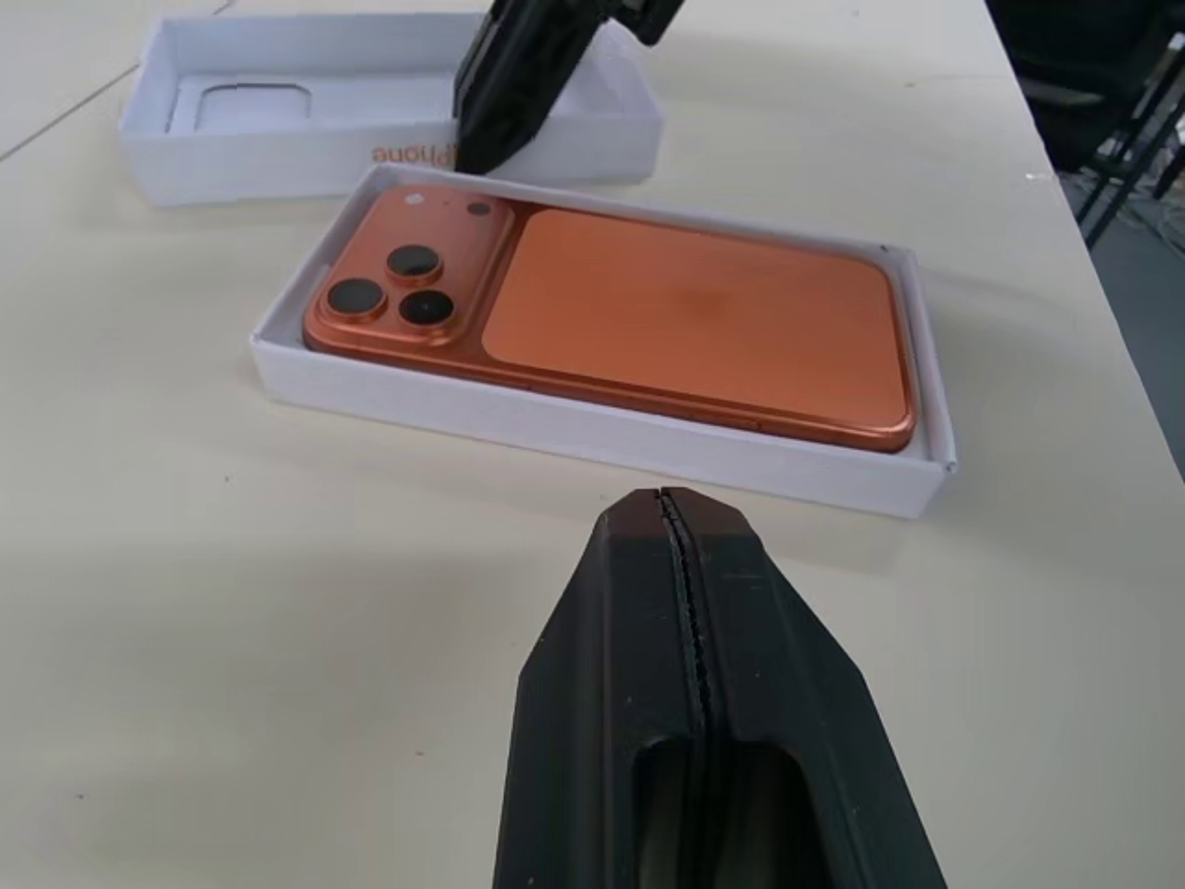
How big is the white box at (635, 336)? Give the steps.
Physical size ≈ 17.2 cm
Opposite edges: (295, 277), (942, 390)
Apparent size = √((942 - 295)² + (390 - 277)²) = 657 px
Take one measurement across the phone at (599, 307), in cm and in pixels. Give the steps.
Physical size ≈ 15.2 cm
Opposite edges: (338, 263), (907, 360)
Apparent size = √((907 - 338)² + (360 - 263)²) = 577 px
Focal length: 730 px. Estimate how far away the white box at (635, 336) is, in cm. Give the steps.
Distance from the camera = focal length · physical size / apparent size = 730 · 17.2 / 657 = 19.1 cm
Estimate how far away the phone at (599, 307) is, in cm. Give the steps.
Distance from the camera = focal length · physical size / apparent size = 730 · 15.2 / 577 = 19.2 cm
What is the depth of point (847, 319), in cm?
19.8
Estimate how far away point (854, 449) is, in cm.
17.3
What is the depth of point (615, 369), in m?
0.18
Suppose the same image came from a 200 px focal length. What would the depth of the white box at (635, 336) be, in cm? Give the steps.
Distance from the camera = focal length · physical size / apparent size = 200 · 17.2 / 657 = 5.2 cm
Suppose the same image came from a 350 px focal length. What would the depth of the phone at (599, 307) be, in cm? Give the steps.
Distance from the camera = focal length · physical size / apparent size = 350 · 15.2 / 577 = 9.2 cm
